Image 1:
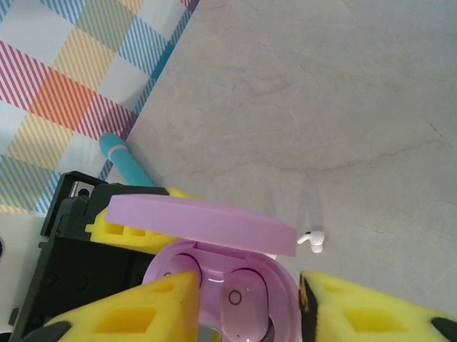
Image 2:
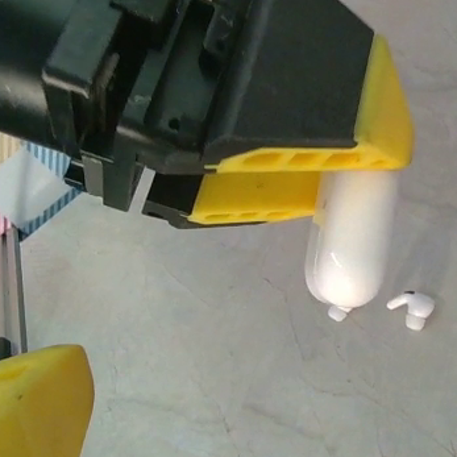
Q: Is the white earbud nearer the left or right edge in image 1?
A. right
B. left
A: A.
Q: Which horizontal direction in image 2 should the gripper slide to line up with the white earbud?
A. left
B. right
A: B.
